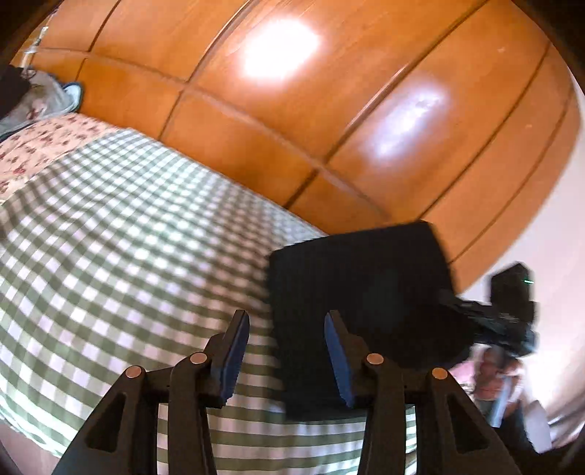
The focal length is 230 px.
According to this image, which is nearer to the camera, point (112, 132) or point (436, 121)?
point (112, 132)

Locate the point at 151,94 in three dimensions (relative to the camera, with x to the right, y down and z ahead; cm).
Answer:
(-33.0, -38.1, 37.1)

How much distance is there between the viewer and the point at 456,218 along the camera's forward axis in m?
0.673

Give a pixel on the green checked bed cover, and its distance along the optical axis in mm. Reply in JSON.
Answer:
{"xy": [128, 238], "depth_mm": 234}

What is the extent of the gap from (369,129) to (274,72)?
0.901ft

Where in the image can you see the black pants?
[361, 292]

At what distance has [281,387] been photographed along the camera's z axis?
22.0 centimetres

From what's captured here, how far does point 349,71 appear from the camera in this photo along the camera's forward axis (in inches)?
15.13

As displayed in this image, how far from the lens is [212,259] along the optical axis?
0.995ft

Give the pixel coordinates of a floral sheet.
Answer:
[40, 143]

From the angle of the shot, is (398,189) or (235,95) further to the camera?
(398,189)

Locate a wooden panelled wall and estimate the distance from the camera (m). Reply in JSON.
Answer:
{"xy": [292, 91], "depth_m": 0.420}

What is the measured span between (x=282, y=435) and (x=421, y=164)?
0.710 meters

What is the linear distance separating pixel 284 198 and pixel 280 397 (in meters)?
0.498

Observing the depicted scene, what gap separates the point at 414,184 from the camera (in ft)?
1.922

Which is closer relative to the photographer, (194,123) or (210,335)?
(210,335)

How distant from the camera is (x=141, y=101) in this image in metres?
0.375

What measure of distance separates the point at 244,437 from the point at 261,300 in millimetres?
185

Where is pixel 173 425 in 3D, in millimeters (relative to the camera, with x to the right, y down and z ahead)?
(-31, 48, 42)

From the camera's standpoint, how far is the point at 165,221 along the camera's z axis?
29.5 cm

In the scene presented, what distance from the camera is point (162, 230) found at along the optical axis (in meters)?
0.281
